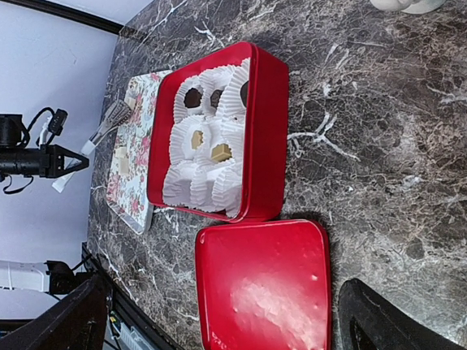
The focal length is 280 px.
Q1. To tow the brown chocolate located at (x=193, y=96) over to the lid located at (x=264, y=271), which way should the robot drag it, right or left?
A1. right

Q2. With x increasing rightward in the image, would sorting the list [the lid located at (x=264, y=271), the brown chocolate located at (x=193, y=96)] by descending x leave it unchanged?
A2. yes

